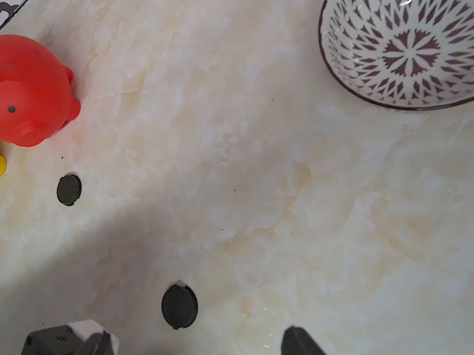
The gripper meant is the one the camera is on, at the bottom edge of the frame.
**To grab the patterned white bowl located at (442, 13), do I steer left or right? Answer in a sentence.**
To reach the patterned white bowl located at (442, 13), the hand has to go right.

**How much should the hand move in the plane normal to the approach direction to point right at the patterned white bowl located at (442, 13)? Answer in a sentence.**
The alignment correction needed for the patterned white bowl located at (442, 13) in the gripper's own frame is 168 mm to the right and 90 mm up.

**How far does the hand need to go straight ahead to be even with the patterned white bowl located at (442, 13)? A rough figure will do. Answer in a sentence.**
Moving straight along its axis, the tool tip reaches the level of the patterned white bowl located at (442, 13) after 171 mm.

